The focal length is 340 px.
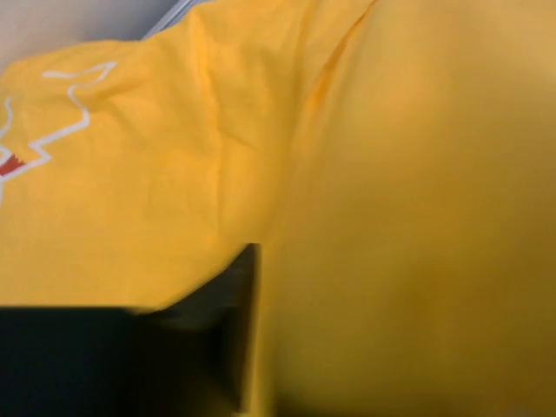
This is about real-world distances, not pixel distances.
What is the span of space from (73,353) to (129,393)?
0.53 inches

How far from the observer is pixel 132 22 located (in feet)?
1.379

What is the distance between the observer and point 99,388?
3.7cm

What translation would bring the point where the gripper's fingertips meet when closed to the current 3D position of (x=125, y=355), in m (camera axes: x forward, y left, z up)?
(-0.108, 0.013, -0.001)

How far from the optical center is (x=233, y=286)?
101mm

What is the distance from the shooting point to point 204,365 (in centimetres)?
7.0

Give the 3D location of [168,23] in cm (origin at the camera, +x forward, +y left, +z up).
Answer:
(43.3, 14.5, 24.5)

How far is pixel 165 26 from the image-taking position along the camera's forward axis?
43.4 cm

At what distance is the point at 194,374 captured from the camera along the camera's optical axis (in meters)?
0.063

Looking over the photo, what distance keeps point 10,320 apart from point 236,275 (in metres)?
0.079

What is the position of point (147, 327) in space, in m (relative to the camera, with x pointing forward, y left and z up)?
(0.042, 0.017, -0.014)

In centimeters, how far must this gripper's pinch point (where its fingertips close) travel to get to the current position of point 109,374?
11.1

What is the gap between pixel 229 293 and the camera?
0.316ft

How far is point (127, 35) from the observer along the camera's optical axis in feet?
1.407

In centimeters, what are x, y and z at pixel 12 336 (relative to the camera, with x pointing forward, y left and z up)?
(3.2, 2.6, -1.2)

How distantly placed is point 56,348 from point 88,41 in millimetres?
474

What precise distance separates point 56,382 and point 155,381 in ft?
0.081

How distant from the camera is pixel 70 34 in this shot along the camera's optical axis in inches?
14.95
